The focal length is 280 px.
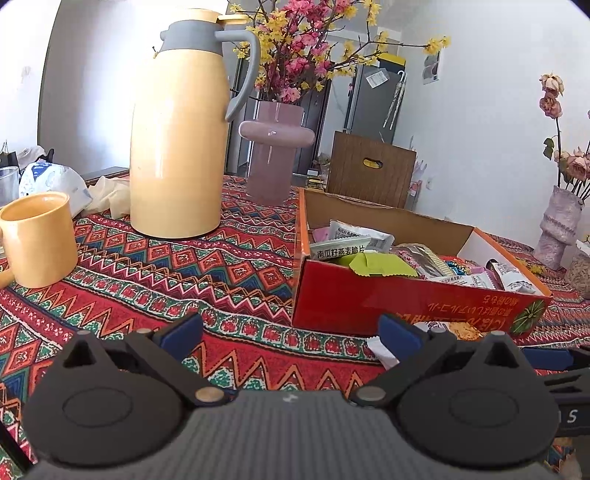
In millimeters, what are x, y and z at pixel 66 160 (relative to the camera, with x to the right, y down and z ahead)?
(-2993, -1137, 2625)

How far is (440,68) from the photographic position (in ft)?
5.392

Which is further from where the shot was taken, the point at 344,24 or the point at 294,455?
the point at 344,24

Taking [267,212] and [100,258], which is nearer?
[100,258]

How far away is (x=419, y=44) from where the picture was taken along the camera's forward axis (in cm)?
206.9

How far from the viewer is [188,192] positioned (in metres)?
0.323

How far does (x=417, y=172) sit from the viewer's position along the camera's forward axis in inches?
81.33

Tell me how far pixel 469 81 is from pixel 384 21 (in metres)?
2.302

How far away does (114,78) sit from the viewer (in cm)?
220.8

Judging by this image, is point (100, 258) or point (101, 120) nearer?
point (100, 258)

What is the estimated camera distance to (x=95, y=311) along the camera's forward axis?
193 mm

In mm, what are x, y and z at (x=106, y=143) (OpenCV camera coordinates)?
(-2151, -1197, 2508)

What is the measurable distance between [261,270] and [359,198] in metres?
1.006

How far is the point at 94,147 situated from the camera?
8.344 feet

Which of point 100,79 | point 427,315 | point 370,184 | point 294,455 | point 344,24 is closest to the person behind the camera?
point 294,455

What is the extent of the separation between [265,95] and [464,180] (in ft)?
4.615

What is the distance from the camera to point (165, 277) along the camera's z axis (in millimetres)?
263

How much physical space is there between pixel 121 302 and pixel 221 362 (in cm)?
11.2

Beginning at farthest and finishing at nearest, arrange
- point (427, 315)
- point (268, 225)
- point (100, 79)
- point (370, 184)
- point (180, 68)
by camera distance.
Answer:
1. point (100, 79)
2. point (370, 184)
3. point (268, 225)
4. point (180, 68)
5. point (427, 315)

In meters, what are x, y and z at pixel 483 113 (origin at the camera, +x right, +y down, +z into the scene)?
(1.087, -0.752, 1.143)

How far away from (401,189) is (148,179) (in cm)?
113.2

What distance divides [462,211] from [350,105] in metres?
2.012

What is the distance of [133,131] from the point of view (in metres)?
0.286
